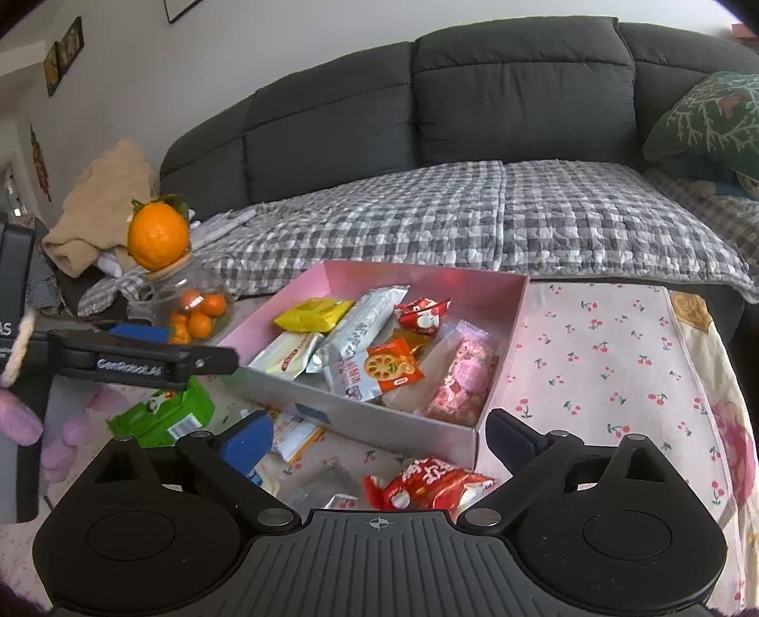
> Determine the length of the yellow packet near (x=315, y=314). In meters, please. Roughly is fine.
0.07 meters
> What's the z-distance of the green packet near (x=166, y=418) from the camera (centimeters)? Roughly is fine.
28 centimeters
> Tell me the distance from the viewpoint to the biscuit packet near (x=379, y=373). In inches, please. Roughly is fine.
11 inches
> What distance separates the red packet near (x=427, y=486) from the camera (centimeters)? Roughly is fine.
18 centimeters
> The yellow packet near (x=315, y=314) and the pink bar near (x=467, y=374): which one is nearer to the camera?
the pink bar
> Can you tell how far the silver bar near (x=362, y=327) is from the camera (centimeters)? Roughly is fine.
33 centimeters
